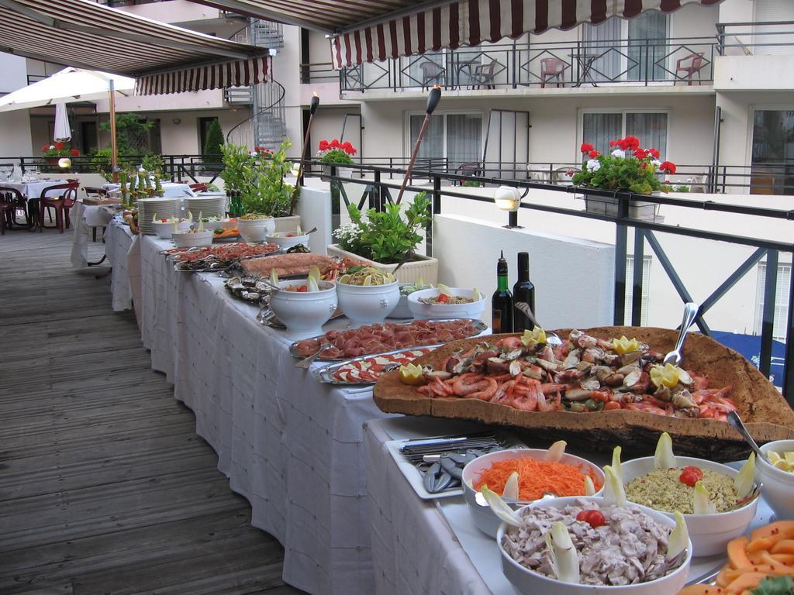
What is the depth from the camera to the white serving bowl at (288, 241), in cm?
408.2
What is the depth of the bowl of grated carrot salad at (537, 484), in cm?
127.9
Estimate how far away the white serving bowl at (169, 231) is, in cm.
491.0
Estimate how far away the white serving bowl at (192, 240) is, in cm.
429.7
